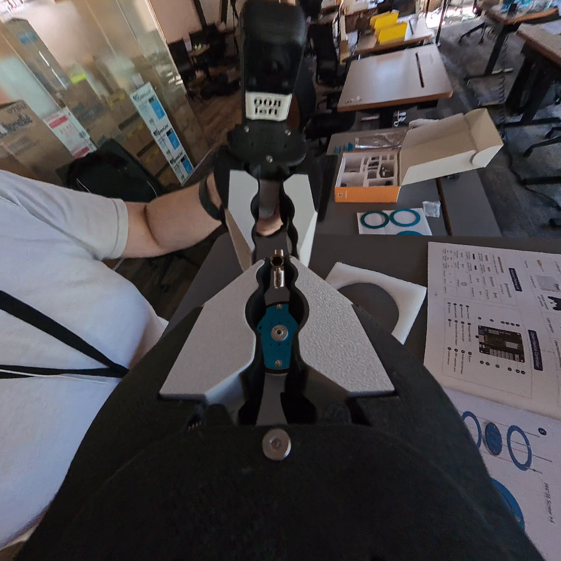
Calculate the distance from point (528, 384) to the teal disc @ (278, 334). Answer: The distance of point (528, 384) from the teal disc @ (278, 334) is about 9.4 in.
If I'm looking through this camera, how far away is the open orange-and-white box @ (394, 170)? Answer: The range from the camera to the open orange-and-white box @ (394, 170) is 45.1 in.
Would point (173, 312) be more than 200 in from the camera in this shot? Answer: nope
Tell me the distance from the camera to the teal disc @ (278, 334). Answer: The range from the camera to the teal disc @ (278, 334) is 10.9 in.
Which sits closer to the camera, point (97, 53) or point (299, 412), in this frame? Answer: In the depth comparison of point (97, 53) and point (299, 412), the closer one is point (299, 412).
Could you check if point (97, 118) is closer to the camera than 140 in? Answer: yep
